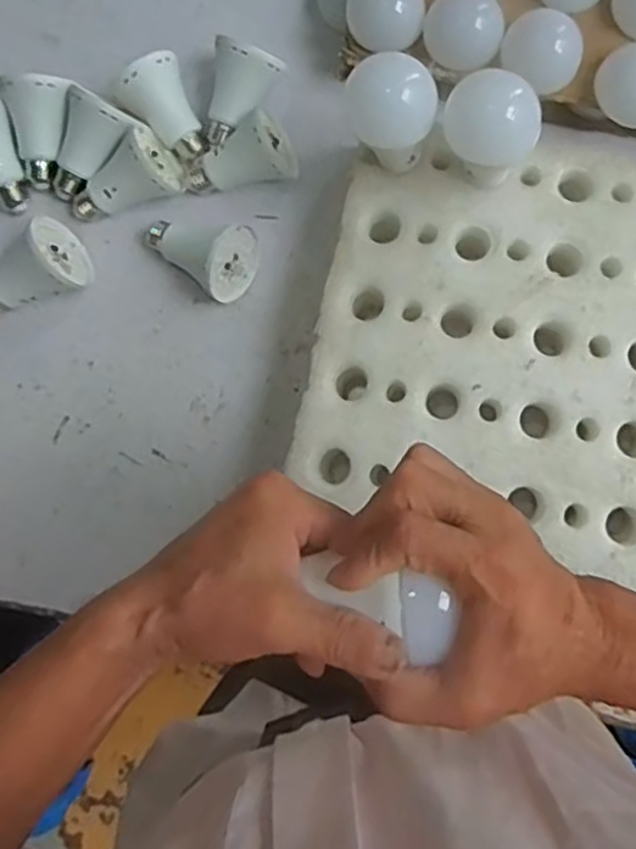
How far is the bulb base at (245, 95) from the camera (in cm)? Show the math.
Endpoints: (228, 37), (213, 149)
Real span ≈ 9.7 cm
Span in the image = √((228 − 213)² + (149 − 37)²) = 113 px
Focal length ≈ 760 px
Distance from the camera = focal length × real span ÷ span in the image = 760 × 9.7 ÷ 113 = 65.2 cm
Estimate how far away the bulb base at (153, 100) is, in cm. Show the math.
Endpoints: (149, 52), (190, 163)
Real span ≈ 10.1 cm
Span in the image = √((190 − 149)² + (163 − 52)²) = 118 px
Distance from the camera = focal length × real span ÷ span in the image = 760 × 10.1 ÷ 118 = 65.1 cm
